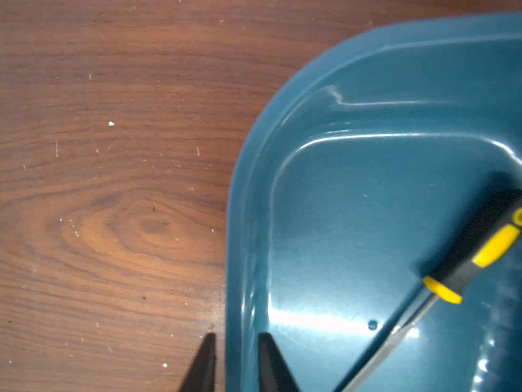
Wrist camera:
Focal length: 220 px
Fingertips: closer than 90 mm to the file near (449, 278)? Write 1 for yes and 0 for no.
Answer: 0
